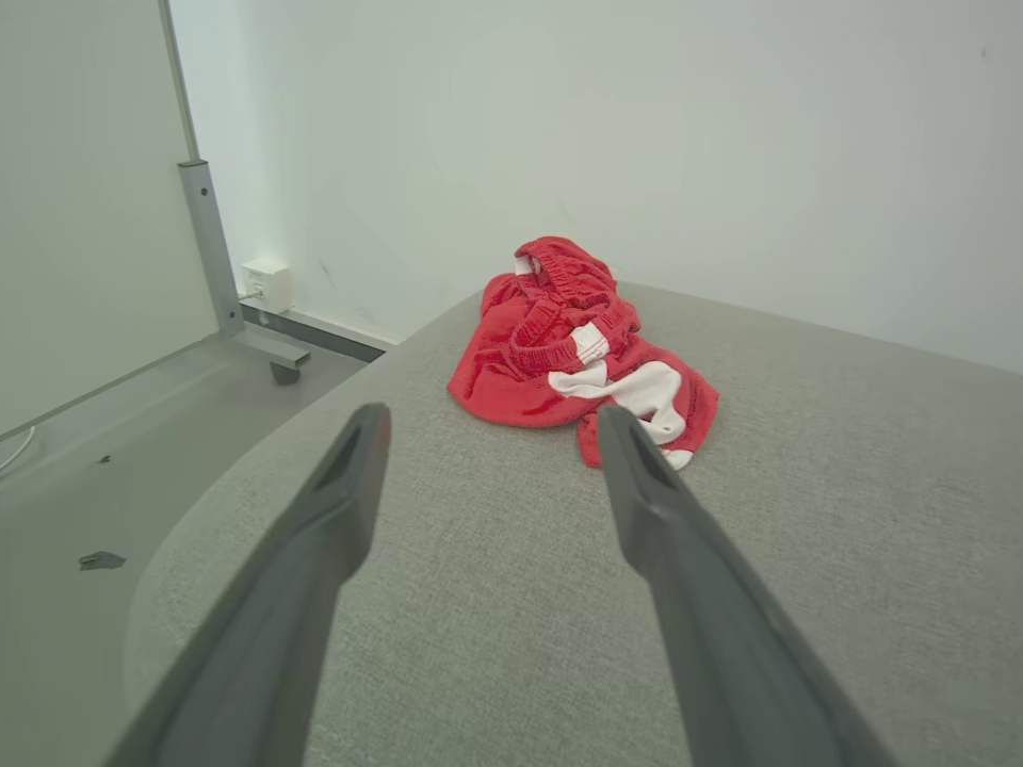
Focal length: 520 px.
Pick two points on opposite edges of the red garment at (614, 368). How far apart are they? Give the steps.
Physical size ≈ 17.9 cm
Endpoints: (481, 310), (714, 412)
Size in the image = sqrt((714 - 481)^2 + (412 - 310)^2) = 254 px
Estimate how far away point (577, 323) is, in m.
0.345
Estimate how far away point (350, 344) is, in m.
1.007
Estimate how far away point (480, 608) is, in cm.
22.8
